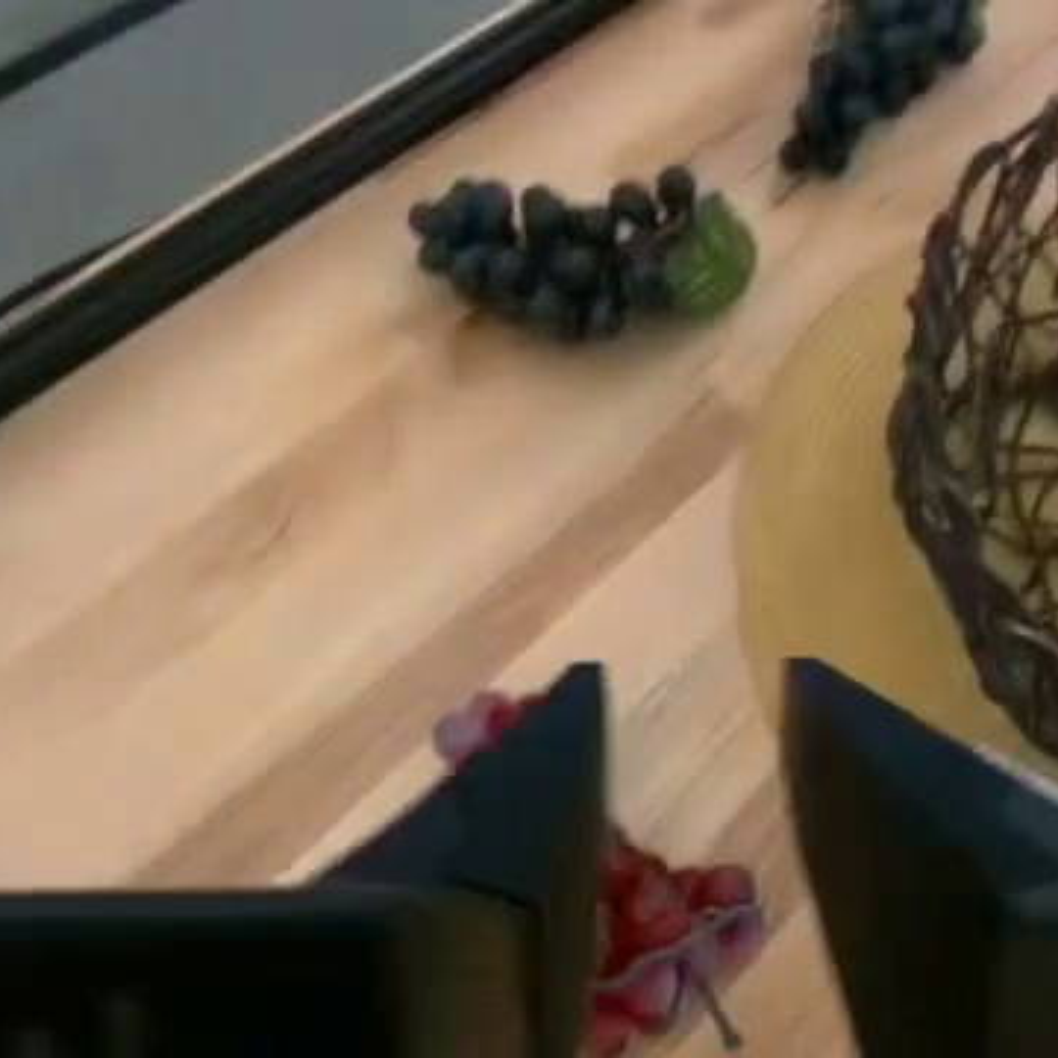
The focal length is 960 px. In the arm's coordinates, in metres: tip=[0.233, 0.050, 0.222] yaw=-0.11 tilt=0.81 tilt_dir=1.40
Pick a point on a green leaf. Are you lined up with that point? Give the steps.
Green leaf: at (718, 254)
Going straight down, the gripper lands at: (596, 903)
Offset right in the picture ≈ 0.048 m
Offset up in the picture ≈ 0.249 m
Picture right, in the arm's axes = (cos(yaw), sin(yaw)) = (cos(-0.11), sin(-0.11)) = (0.994, -0.110)
Picture up, in the arm's axes = (-sin(yaw), cos(yaw)) = (0.110, 0.994)
Move = offset right × picture right + offset up × picture up = 0.048 × (0.994, -0.110) + 0.249 × (0.110, 0.994) = (0.075, 0.242) m
Goal = tip + move = (0.233, 0.050) + (0.075, 0.242) = (0.308, 0.292) m
Distance to move = √(0.075² + 0.242²) = 0.253 m
Lined up (within 0.02 m)? 0.253 ≥ 0.02, so no
